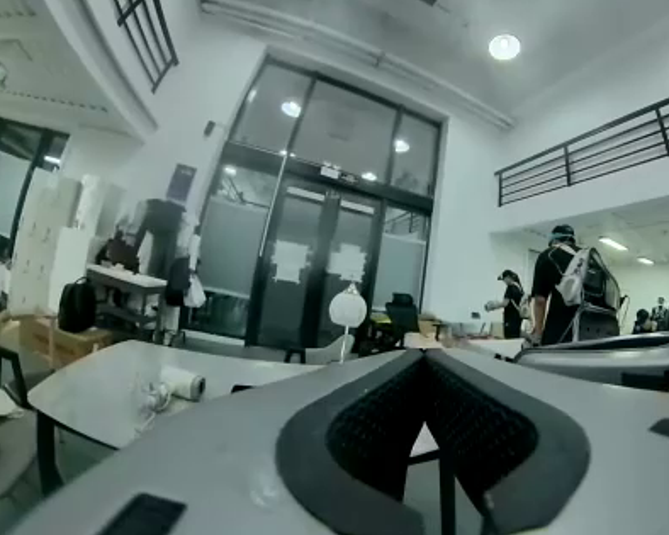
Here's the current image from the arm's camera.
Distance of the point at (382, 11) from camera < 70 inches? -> No.
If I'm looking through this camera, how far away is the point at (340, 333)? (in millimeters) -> I'd say 3936 millimeters.
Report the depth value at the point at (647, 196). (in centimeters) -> 139.2 centimeters.
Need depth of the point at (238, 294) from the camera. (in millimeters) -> 3688 millimeters from the camera.
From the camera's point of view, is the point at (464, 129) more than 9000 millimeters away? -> No.
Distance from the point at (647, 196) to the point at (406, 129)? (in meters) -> 4.033 meters or so.
